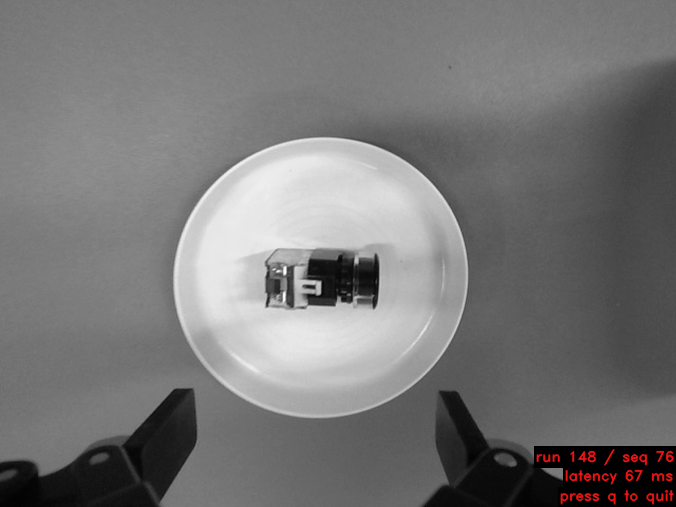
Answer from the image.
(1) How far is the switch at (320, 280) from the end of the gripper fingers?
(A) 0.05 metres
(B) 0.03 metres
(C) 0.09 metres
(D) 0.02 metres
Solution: C
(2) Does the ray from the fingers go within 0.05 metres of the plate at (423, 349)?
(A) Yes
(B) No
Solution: B
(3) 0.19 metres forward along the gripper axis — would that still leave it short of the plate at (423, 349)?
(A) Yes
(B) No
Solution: B
